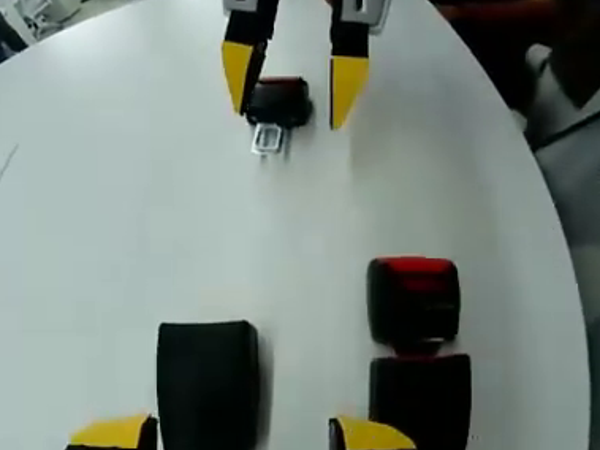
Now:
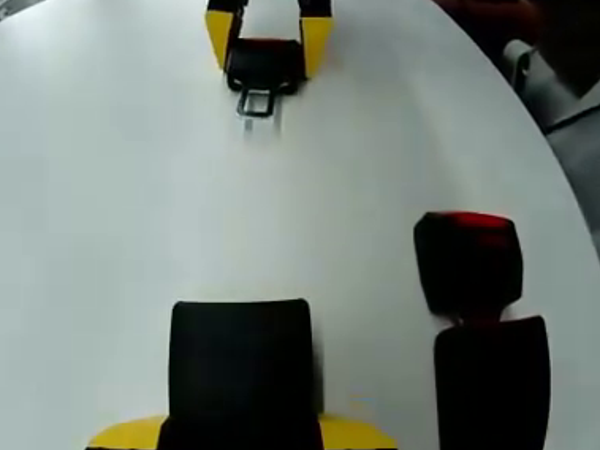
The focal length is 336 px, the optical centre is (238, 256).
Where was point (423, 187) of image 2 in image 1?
[386, 227]
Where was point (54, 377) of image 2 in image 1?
[88, 371]
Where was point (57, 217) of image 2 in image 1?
[93, 250]
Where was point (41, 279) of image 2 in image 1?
[81, 298]
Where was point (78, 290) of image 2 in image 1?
[108, 308]
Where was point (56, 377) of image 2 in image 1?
[89, 371]
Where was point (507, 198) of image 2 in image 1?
[474, 233]
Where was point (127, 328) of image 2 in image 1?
[141, 338]
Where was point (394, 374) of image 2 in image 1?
[334, 386]
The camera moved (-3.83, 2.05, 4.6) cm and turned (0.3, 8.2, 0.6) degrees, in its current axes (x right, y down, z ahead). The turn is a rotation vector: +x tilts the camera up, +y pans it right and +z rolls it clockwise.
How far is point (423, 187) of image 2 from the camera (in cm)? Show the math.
In image 1: (386, 227)
Lens distortion: too large to triangulate
Depth ~ 16.5 cm
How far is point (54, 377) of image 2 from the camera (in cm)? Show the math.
In image 1: (88, 371)
Lens distortion: too large to triangulate
Depth ~ 13.5 cm
